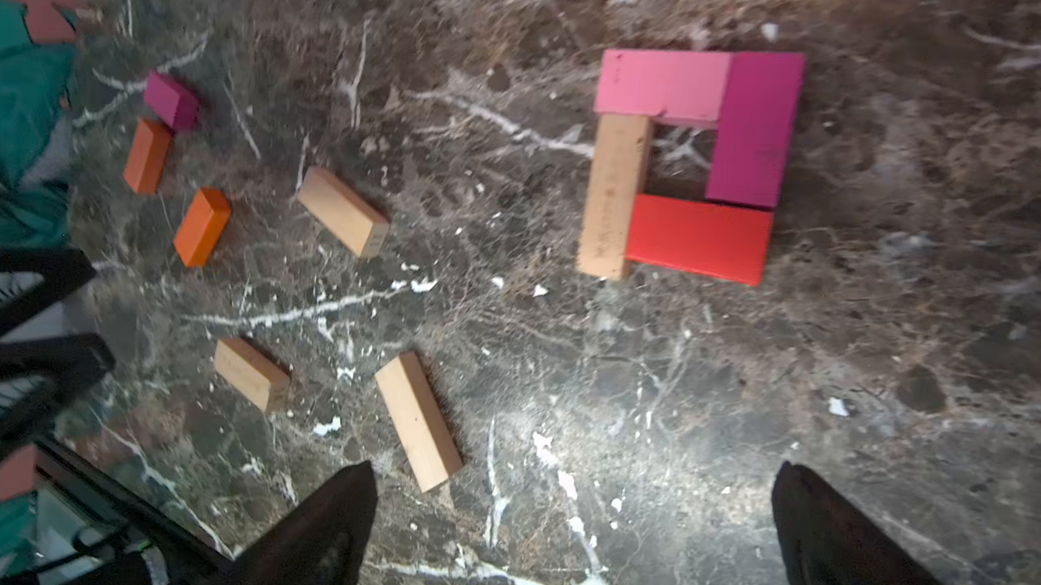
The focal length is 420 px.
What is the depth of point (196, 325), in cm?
37.9
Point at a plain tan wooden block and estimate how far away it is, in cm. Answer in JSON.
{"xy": [248, 370], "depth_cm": 32.3}
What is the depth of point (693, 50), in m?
0.204
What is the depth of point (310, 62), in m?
0.318
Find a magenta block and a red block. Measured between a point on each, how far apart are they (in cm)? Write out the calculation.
Magenta block: at (758, 110), depth ≈ 17.8 cm
Red block: at (709, 239), depth ≈ 18.6 cm
Gap across the image ≈ 5.5 cm
Depth gap = 18.6 - 17.8 = 0.8 cm
Distance = sqrt(gap across the image^2 + depth gap^2) = sqrt(5.5^2 + 0.8^2) = 5.6 cm
